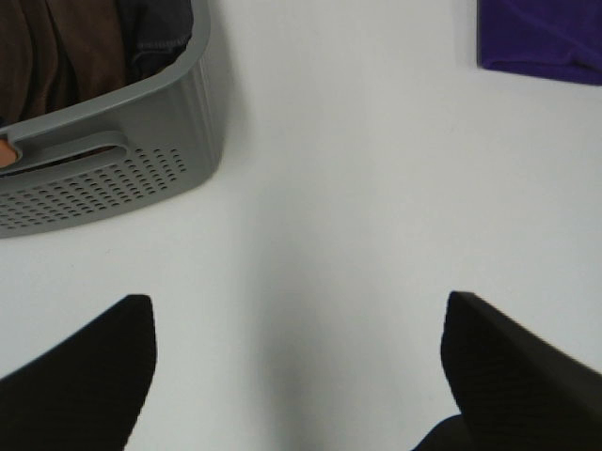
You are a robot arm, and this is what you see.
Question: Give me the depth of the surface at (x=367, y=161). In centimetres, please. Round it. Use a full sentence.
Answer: From the look of it, the surface at (x=367, y=161) is 48cm from the camera.

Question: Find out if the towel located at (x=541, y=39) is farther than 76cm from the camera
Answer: no

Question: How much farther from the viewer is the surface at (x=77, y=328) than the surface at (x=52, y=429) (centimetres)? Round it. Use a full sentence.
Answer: The depth of the surface at (x=77, y=328) exceeds that of the surface at (x=52, y=429) by 34cm.

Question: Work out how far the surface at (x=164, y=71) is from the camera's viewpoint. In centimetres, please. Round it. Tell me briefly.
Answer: The surface at (x=164, y=71) is at a depth of 27cm.

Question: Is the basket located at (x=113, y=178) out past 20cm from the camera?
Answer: yes

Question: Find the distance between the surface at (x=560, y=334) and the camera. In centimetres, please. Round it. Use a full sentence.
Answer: The surface at (x=560, y=334) has a depth from the camera of 43cm.

